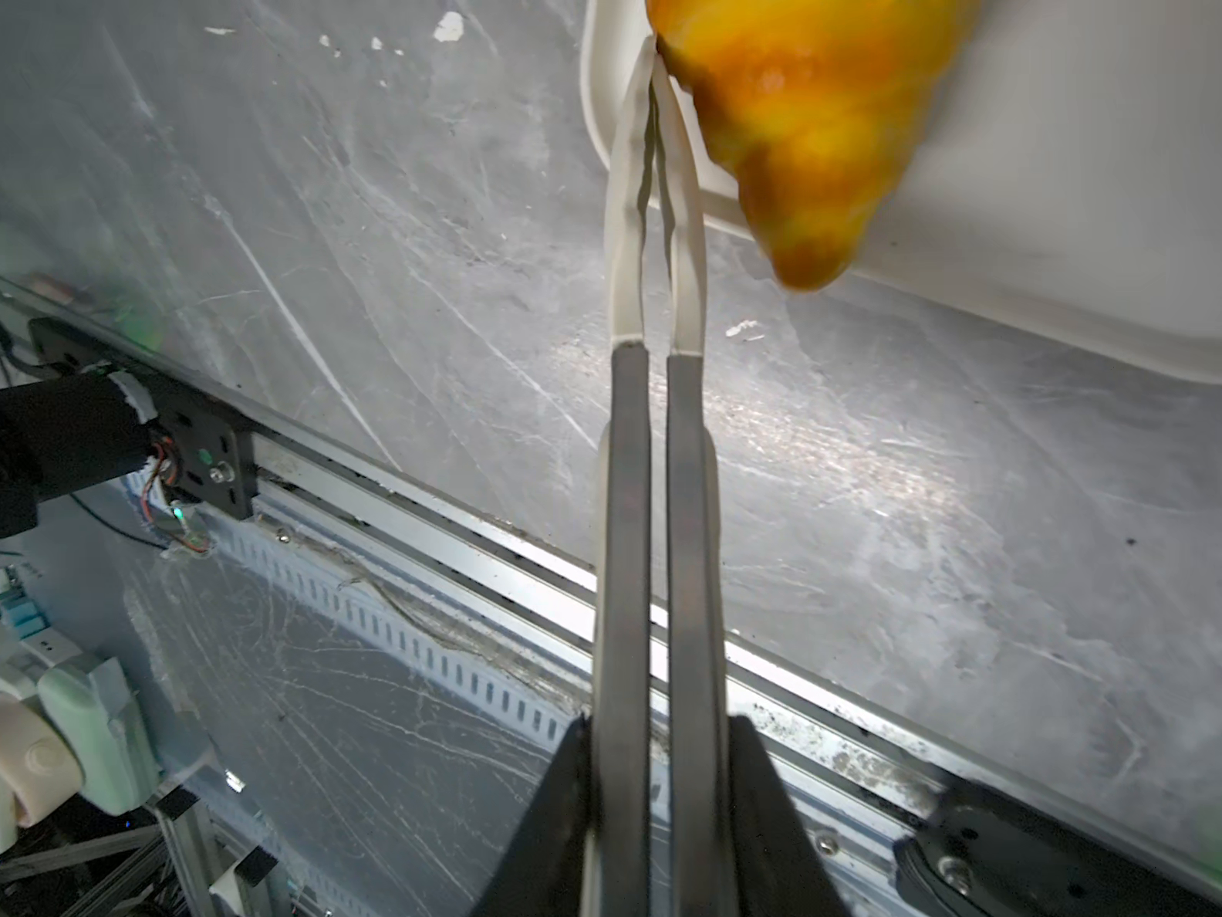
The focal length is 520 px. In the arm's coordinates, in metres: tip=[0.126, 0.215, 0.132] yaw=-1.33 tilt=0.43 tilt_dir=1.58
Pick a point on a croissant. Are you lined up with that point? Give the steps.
Croissant: pixel (805, 120)
Where the gripper would land: (782, 473)
Error right in the picture ~ 0.007 m
Error up in the picture ~ 0.101 m
Picture right, in the arm's axes = (cos(yaw), sin(yaw)) = (cos(-1.33), sin(-1.33)) = (0.238, -0.971)
Picture up, in the arm's axes = (-sin(yaw), cos(yaw)) = (0.971, 0.238)
Move = error right * picture right + error up * picture up = 0.007 * (0.238, -0.971) + 0.101 * (0.971, 0.238) = (0.100, 0.017) m
Goal = tip + move = (0.126, 0.215) + (0.100, 0.017) = (0.226, 0.232) m
Length of the move = sqrt(0.100**2 + 0.017**2) = 0.101 m
Lined up (within 0.02 m)? 0.101 >= 0.02, so no
